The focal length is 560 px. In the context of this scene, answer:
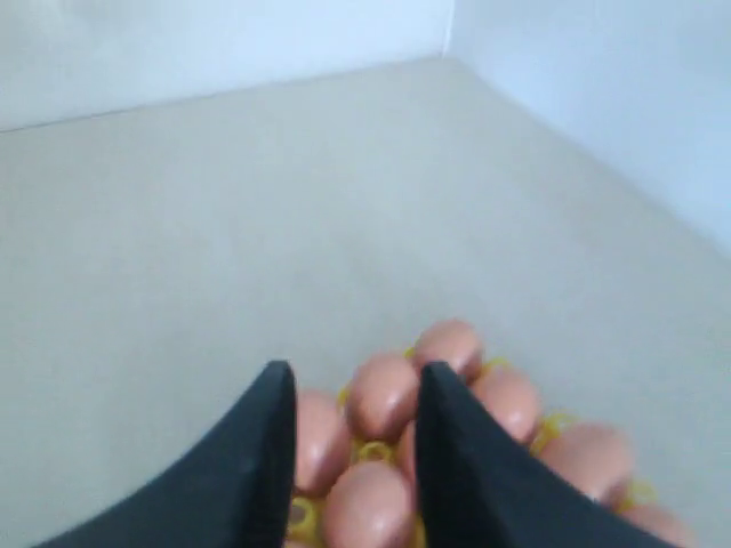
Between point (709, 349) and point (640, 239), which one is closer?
point (709, 349)

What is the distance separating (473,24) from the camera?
0.732 metres

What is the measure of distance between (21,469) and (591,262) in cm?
43.6

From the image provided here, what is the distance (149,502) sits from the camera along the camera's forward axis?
0.068m

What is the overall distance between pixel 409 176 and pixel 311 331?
22.6 cm

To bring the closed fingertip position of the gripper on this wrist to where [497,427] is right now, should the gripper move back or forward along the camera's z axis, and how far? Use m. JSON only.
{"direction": "back", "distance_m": 0.030}

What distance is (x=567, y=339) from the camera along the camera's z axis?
415mm

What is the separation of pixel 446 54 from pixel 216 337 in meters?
0.576

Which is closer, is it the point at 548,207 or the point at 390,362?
the point at 390,362

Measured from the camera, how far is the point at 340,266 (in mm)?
467

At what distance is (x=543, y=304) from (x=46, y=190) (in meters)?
0.457

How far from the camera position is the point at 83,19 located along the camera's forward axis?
1.903 ft

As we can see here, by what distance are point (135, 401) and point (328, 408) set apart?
0.501 ft

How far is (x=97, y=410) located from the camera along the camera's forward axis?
0.359 m

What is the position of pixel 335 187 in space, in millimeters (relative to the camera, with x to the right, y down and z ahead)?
(-28, -61, 553)

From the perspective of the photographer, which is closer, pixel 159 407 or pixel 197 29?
pixel 159 407

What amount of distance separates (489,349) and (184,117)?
447mm

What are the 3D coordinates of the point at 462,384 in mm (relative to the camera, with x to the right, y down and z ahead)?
(18, 25, 106)

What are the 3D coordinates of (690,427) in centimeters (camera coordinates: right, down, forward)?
(21.0, 11.4, 36.5)

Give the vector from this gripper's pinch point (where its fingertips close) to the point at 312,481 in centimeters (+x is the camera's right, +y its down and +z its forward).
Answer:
(-2.4, 8.0, 15.3)

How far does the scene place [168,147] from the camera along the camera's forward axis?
1.959 ft

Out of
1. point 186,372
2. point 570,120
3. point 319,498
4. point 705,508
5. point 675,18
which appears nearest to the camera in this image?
point 319,498

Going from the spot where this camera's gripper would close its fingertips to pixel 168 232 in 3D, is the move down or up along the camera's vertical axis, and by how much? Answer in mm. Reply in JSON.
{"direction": "up", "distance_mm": 47}

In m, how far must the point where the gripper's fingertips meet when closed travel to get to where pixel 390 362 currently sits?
0.186

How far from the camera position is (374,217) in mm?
518

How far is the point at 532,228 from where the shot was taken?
0.514 meters

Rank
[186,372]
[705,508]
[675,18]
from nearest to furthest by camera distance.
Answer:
[705,508]
[186,372]
[675,18]
